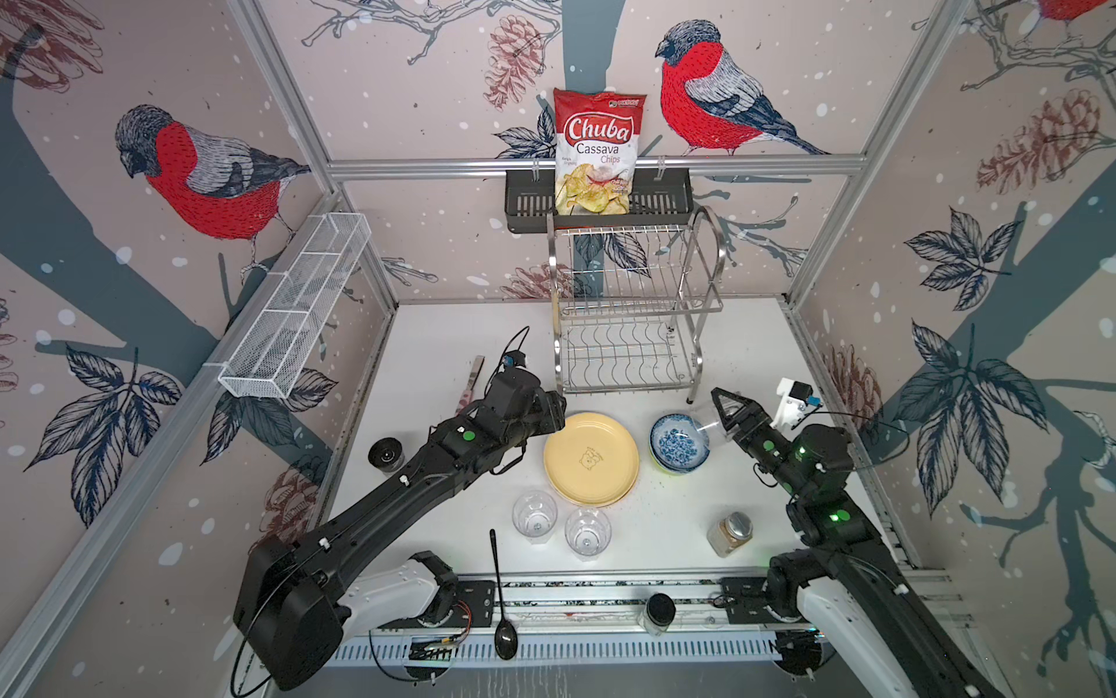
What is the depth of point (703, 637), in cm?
71.8
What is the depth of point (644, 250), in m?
1.154
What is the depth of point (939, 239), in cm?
76.4
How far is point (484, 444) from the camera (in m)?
0.551
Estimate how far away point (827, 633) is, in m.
0.591
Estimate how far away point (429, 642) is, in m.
0.720
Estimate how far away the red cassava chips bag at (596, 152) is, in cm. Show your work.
Physical span ≈ 16.5 cm
Opposite edges: (555, 152), (636, 152)
Apparent span = 636 − 555 = 81 px
Focal length ≈ 420 px
Distance from the camera = focal length × physical span / apparent span = 420 × 16.5 / 81 = 85.6 cm
